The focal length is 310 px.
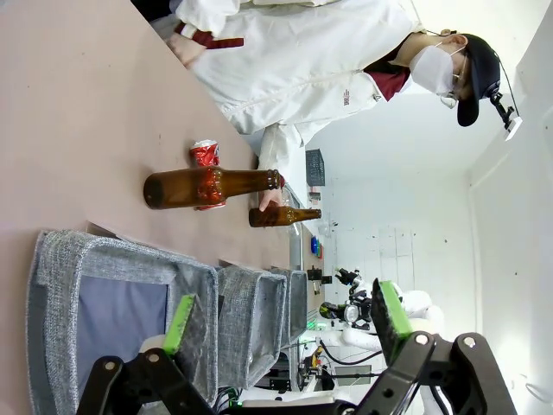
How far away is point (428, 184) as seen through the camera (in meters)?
3.541

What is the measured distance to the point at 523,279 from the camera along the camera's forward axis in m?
2.132

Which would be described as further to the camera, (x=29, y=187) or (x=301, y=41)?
(x=301, y=41)

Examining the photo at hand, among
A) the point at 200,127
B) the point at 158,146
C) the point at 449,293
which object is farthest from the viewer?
the point at 449,293

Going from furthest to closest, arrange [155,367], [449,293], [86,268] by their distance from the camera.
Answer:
1. [449,293]
2. [86,268]
3. [155,367]

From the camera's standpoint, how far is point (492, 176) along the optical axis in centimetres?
268.2

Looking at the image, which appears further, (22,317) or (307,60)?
(307,60)

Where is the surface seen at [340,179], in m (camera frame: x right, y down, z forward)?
(0.806, -0.415, 3.905)

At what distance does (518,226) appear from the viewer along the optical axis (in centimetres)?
222.5

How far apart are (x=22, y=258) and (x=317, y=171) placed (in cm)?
218.5

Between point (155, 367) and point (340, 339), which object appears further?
point (340, 339)

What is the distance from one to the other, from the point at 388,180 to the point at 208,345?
3.634 m

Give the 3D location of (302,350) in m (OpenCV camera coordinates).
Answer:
(0.187, 0.979, 2.067)

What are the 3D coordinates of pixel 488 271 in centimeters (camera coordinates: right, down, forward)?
(236.0, 65.5, 288.7)

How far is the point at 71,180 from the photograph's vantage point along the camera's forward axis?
29.2 cm

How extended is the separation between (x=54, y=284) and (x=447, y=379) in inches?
10.76

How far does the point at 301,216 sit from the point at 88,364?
24.99 inches

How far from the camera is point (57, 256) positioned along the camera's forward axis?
0.216 m

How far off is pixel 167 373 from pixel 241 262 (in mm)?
682

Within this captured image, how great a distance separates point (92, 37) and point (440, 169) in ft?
12.325

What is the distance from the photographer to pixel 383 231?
364.5cm

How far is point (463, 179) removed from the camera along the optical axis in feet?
11.159

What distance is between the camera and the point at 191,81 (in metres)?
0.559
